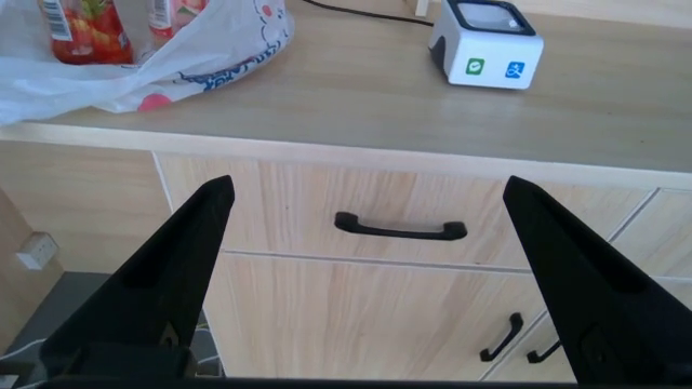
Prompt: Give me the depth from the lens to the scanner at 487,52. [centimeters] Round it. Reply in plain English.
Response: The range from the camera to the scanner at 487,52 is 37 cm.

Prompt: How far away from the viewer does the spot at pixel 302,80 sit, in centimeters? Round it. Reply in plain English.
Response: The camera sees the spot at pixel 302,80 at a depth of 37 cm.

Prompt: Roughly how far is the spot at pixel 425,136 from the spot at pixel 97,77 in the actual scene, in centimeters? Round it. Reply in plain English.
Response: The 3D distance between the spot at pixel 425,136 and the spot at pixel 97,77 comes to 27 cm.

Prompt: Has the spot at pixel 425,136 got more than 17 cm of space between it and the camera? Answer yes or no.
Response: Yes.

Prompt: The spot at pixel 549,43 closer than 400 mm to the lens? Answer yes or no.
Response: No.

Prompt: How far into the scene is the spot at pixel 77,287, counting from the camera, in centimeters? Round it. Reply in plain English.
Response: The distance from the camera to the spot at pixel 77,287 is 113 cm.

